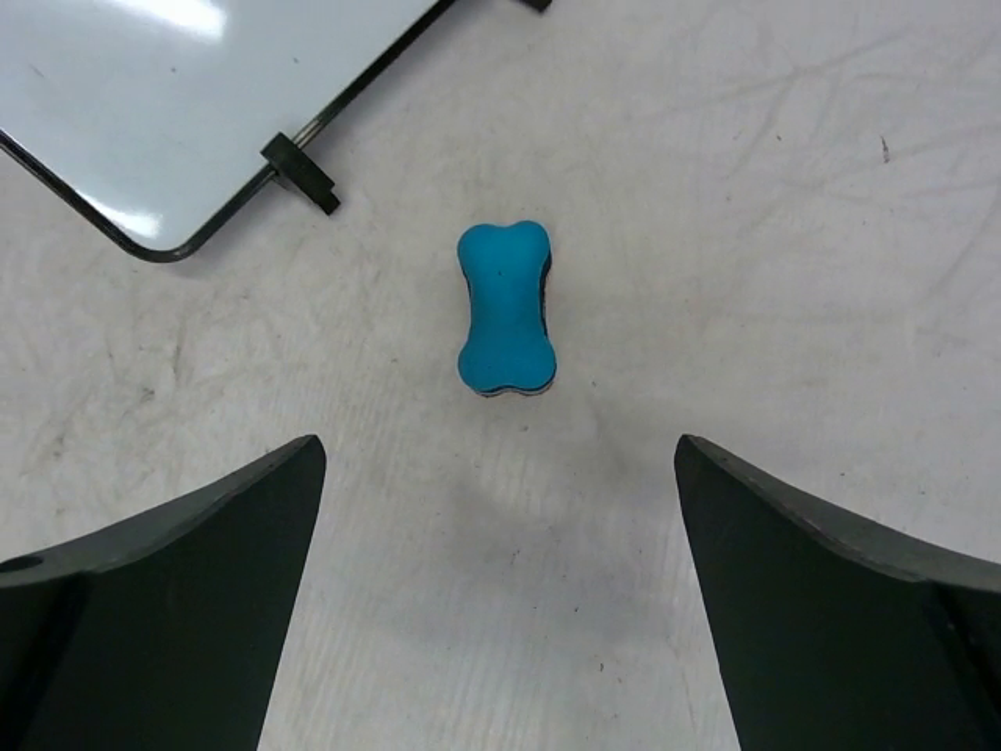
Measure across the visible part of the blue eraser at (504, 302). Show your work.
Actual size: about 7.2 cm
Edges: (502, 226), (508, 391)
Size in the image = sqrt((508 - 502)^2 + (391 - 226)^2) = 165 px
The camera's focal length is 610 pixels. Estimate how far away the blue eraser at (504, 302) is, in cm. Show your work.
Distance = focal length * actual size / size in the image = 610 * 7.2 / 165 = 26.6 cm
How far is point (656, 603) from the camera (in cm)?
24.0
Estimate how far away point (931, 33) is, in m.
0.284
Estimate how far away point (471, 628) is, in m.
0.247
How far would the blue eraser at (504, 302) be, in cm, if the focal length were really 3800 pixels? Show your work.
Distance = focal length * actual size / size in the image = 3800 * 7.2 / 165 = 165.8 cm
